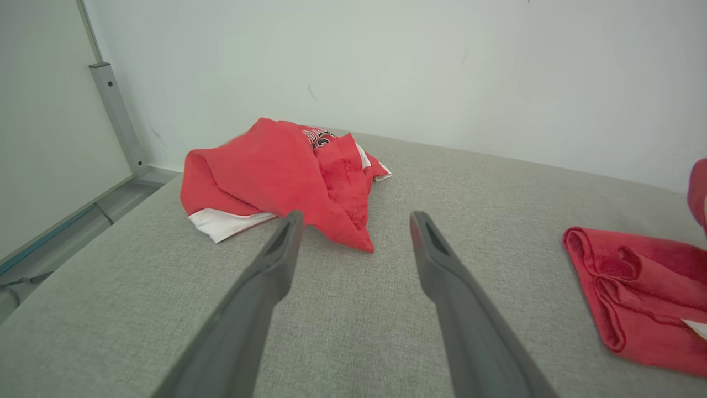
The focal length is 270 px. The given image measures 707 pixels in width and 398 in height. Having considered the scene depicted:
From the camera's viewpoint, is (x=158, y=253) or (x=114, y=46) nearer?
(x=158, y=253)

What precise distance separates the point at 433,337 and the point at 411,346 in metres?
0.016

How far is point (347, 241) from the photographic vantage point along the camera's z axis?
0.212 meters

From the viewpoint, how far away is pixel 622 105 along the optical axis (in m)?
0.498

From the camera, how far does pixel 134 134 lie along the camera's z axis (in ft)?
2.276

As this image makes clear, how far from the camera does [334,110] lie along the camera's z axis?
60.5cm

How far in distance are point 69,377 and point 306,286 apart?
0.497 ft

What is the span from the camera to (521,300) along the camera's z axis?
20.1 centimetres

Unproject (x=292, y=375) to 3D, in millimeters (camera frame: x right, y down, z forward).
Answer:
(-35, 110, 159)

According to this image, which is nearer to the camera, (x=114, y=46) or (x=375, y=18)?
(x=375, y=18)

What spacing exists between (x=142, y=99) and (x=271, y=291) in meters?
0.833

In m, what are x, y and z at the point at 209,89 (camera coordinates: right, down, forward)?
(-0.334, -0.240, 0.631)

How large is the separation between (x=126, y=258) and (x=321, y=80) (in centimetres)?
47.7

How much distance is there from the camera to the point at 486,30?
0.478m

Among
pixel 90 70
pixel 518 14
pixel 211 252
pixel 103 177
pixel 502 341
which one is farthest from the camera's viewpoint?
pixel 103 177

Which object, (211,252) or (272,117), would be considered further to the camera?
(272,117)

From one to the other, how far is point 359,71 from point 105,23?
1.961ft

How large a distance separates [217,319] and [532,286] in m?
0.233

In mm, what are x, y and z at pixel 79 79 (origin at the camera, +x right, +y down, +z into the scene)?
(-588, -243, 556)

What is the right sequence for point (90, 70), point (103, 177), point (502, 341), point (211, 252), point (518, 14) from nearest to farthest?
point (502, 341), point (211, 252), point (518, 14), point (90, 70), point (103, 177)

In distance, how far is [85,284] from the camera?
20.0 cm

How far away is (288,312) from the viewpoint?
0.612ft

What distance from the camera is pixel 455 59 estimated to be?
51.1 centimetres
